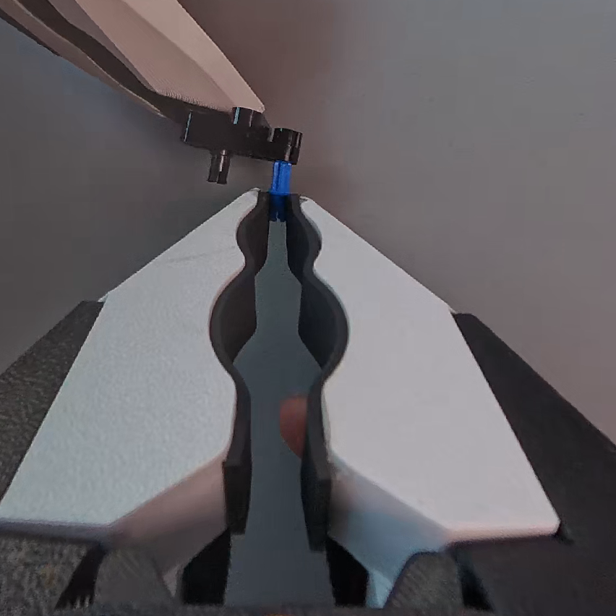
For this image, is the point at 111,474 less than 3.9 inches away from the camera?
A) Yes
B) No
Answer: A
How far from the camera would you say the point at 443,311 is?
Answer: 4 inches
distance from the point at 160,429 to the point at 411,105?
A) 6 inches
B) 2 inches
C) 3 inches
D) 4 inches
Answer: D
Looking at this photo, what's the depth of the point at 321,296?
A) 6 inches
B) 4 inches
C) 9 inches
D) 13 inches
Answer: B
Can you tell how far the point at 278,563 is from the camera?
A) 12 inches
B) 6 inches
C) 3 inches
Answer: B
